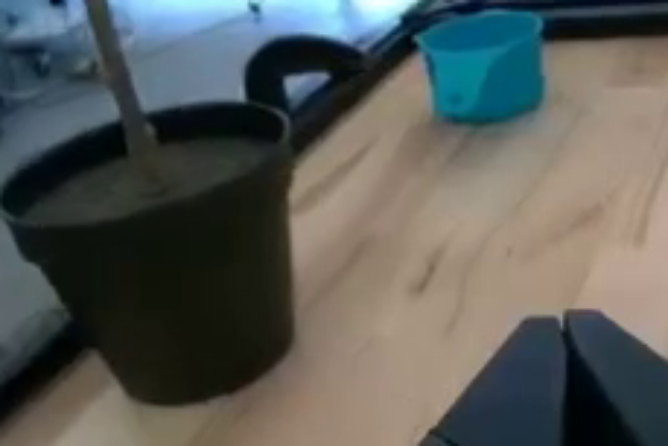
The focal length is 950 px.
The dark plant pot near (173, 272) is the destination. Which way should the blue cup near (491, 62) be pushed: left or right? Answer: Left.
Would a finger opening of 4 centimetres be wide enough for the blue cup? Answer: No.
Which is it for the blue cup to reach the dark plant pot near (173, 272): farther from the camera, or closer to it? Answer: Closer.
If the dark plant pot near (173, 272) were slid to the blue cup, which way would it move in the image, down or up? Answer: Up.
